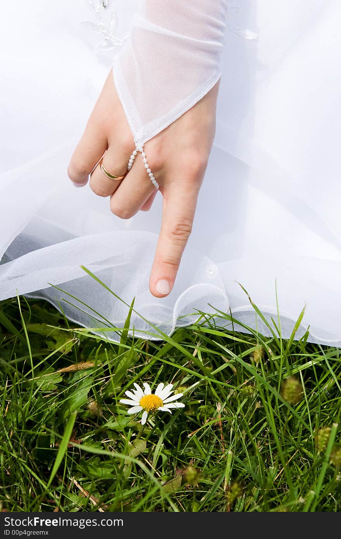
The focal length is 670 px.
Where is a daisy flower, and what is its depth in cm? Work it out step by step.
Pixel: (151, 400)
Opposite edges: (120, 402), (182, 395)
Span in the image = sqrt((182 - 120)^2 + (402 - 395)^2) = 62 px
Real span ≈ 4.2 cm
Distance from the camera = focal length * real span / span in the image = 670 * 4.2 / 62 = 45.4 cm
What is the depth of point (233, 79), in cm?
51.2
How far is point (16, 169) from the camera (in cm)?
48.1
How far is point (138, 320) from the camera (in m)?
0.49
